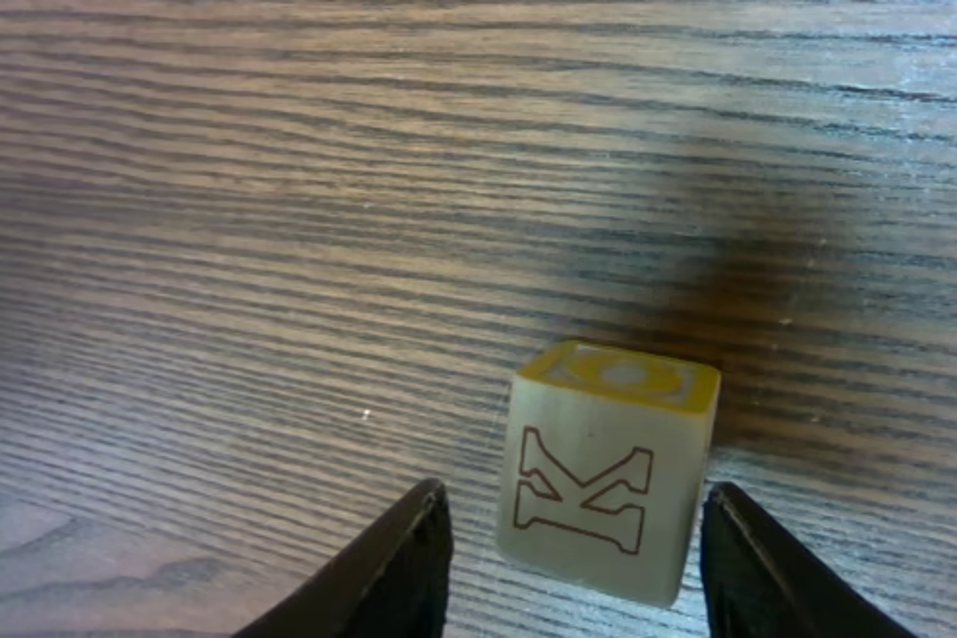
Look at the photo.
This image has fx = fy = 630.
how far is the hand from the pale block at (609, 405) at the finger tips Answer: approx. 1.9 centimetres
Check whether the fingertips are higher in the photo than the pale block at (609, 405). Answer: no
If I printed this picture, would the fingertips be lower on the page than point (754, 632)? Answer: no
